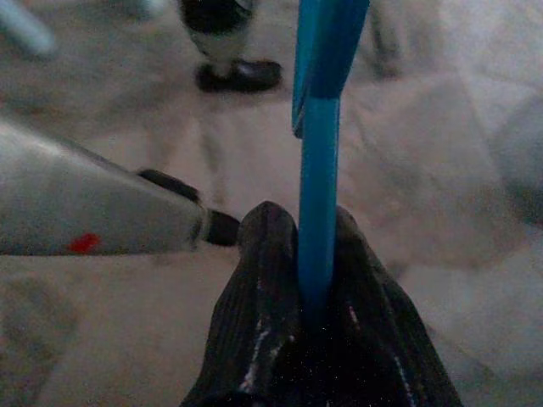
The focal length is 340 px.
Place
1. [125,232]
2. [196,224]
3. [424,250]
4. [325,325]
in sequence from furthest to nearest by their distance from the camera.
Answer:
[424,250] > [196,224] > [125,232] > [325,325]

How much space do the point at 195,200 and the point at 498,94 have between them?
27.59 inches

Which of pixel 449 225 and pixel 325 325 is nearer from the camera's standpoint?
pixel 325 325

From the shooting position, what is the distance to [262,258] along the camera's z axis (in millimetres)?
68

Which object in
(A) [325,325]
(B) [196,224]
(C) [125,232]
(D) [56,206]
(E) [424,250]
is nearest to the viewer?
(A) [325,325]

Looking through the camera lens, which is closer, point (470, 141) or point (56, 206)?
point (56, 206)

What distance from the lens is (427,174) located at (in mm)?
726

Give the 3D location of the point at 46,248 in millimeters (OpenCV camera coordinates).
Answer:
(-143, 30, 216)

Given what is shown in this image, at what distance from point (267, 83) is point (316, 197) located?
0.714 metres

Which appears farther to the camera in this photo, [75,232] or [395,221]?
[395,221]

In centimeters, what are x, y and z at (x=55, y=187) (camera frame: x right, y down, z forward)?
(-12.7, -0.8, 20.0)

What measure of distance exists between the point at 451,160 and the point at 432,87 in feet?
0.537

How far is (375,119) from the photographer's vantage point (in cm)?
73.3

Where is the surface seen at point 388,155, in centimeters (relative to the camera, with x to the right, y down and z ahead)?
(24.6, -9.6, 72.8)

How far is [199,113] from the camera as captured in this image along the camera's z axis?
74.1 centimetres

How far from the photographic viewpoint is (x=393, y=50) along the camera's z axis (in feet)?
2.444

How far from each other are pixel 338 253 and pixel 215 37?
1.422 feet

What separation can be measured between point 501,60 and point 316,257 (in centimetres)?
89.4

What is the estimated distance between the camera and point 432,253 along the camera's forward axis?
0.716 meters

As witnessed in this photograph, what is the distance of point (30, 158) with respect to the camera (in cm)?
18.7

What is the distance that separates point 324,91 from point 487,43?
2.895 feet

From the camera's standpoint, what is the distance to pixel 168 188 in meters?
0.374

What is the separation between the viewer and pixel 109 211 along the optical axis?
0.242m
